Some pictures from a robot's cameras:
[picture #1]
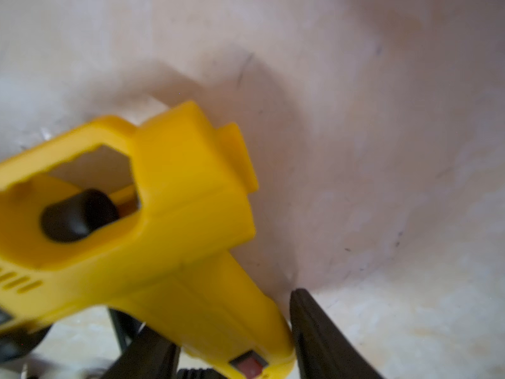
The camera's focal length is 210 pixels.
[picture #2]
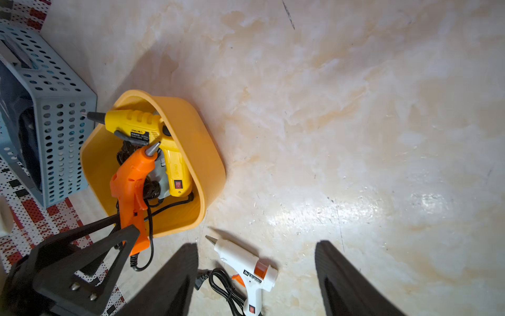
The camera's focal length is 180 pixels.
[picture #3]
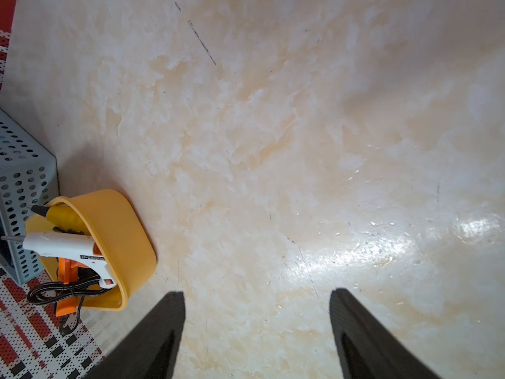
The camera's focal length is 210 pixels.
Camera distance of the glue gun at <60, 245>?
around 26.3 cm

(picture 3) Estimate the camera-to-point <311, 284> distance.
around 22.1 cm

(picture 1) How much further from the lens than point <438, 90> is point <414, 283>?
around 4.5 cm

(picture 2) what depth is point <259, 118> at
around 21.1 cm

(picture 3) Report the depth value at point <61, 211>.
around 29.0 cm

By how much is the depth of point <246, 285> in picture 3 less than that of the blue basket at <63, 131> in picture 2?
4.8 cm

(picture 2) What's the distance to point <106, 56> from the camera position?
around 29.4 cm

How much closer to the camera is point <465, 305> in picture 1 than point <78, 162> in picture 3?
21.7 cm

